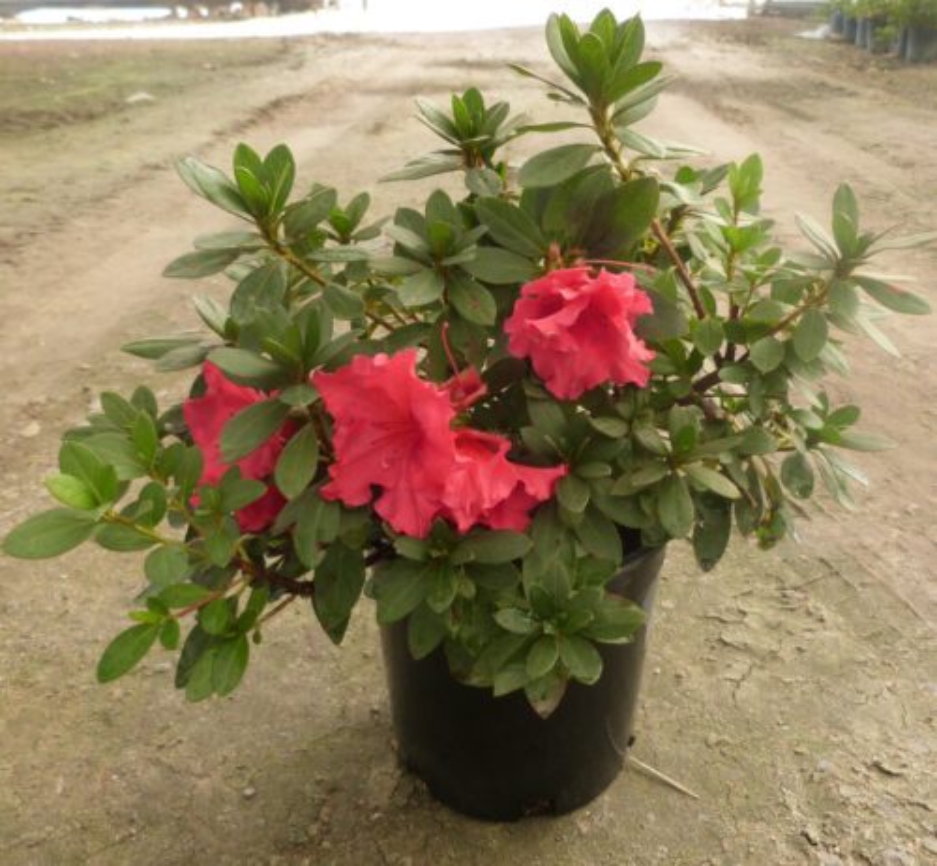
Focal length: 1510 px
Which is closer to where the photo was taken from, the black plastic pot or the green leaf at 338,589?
The green leaf.

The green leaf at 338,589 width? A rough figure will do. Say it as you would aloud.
One inch.

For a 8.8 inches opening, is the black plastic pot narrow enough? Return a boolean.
True

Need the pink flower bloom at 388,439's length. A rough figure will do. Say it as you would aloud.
Three inches.

